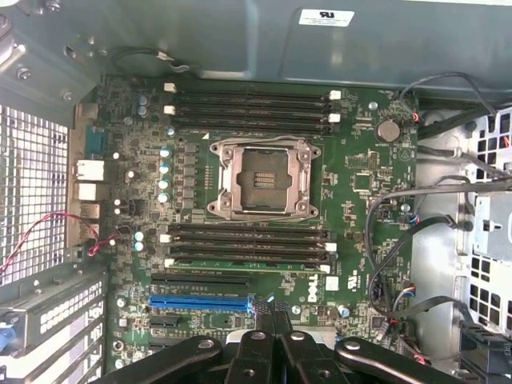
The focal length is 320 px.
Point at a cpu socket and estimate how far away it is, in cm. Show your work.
Position in the image: (264, 172)
Edge pixels: (219, 179), (310, 179)
Apparent size = 310 - 219 = 91 px
Physical size ≈ 8.4 cm
Depth = focal length × physical size / apparent size = 320 × 8.4 / 91 = 29.5 cm
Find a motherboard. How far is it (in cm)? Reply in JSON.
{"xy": [244, 184], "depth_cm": 29.4}
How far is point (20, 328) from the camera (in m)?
0.187
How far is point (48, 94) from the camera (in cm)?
21.3
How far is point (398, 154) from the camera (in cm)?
29.9
